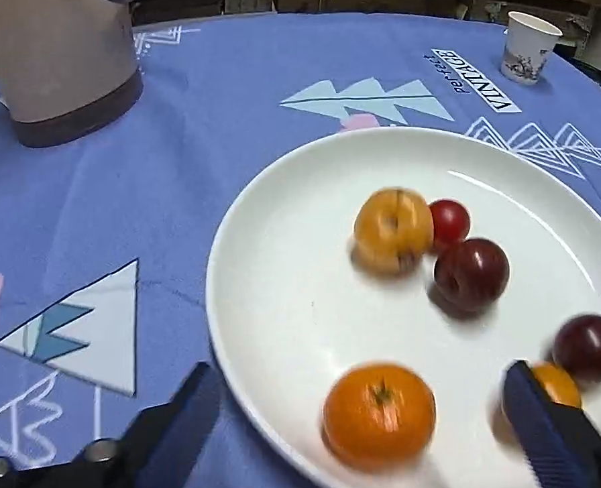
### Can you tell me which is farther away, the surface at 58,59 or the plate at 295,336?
surface at 58,59

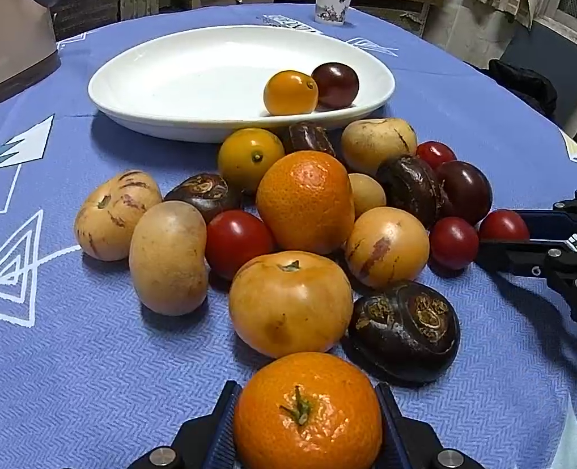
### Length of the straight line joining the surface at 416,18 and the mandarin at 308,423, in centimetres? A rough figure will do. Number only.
193

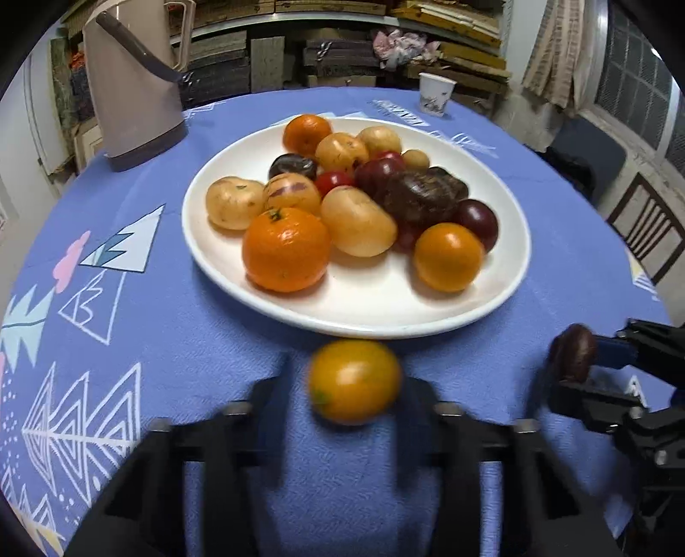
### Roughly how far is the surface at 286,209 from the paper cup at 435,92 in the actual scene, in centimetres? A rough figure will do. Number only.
46

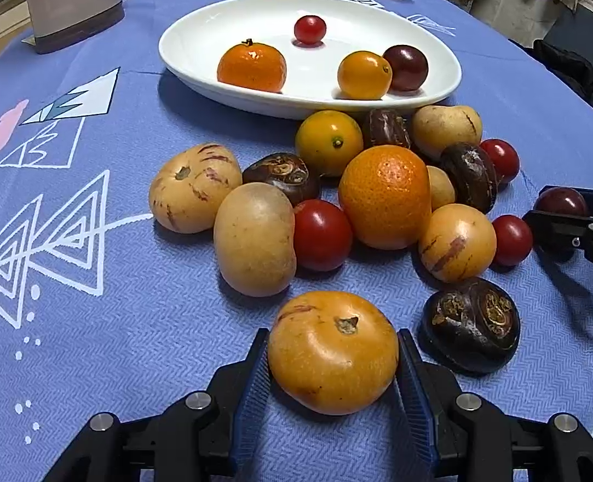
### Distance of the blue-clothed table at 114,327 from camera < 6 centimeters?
no

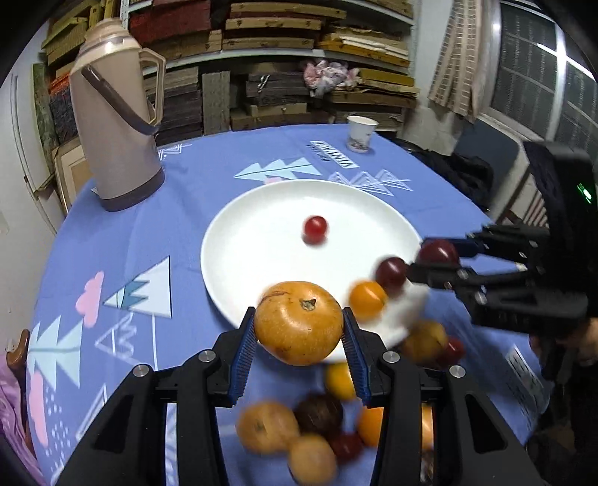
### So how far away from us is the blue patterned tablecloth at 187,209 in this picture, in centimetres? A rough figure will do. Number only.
33

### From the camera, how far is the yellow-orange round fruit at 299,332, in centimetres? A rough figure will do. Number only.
9

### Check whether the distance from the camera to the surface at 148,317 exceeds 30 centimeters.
no

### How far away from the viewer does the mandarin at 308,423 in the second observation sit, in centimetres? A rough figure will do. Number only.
8

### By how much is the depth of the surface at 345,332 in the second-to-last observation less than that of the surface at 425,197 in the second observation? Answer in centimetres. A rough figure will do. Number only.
6

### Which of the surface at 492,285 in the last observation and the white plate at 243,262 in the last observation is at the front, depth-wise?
surface at 492,285 in the last observation

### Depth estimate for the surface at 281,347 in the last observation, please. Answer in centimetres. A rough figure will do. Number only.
9

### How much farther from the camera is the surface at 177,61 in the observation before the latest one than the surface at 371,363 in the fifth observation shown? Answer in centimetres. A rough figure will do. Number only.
15

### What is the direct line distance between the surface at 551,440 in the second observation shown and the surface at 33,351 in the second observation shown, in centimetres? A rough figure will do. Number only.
23

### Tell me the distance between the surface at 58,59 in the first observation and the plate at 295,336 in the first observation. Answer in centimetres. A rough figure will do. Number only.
32

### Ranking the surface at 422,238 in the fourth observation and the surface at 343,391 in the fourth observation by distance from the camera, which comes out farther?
surface at 422,238 in the fourth observation

